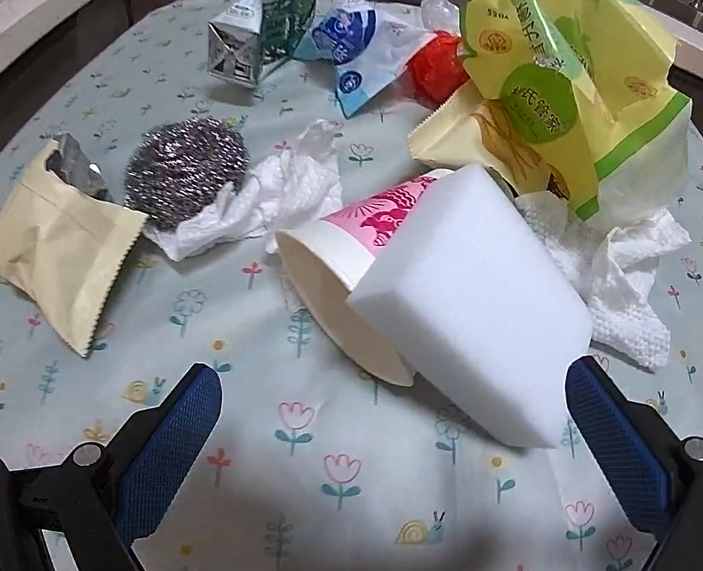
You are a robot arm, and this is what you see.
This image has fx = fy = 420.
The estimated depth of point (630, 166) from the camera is 153 mm.
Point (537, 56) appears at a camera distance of 163 mm.
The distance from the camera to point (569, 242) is 205 mm.
